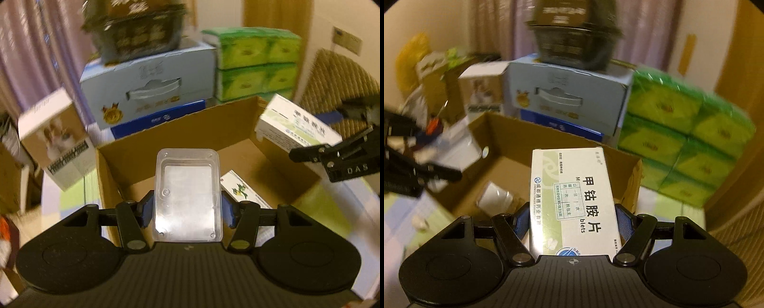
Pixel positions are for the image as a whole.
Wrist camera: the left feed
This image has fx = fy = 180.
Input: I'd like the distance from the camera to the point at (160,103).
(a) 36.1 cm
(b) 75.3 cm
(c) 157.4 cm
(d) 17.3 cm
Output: (a)
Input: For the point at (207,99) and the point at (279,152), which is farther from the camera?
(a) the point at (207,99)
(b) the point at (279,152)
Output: (a)
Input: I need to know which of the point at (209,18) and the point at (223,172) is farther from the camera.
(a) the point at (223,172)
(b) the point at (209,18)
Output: (b)
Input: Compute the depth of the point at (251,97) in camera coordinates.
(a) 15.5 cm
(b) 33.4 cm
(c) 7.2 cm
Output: (b)
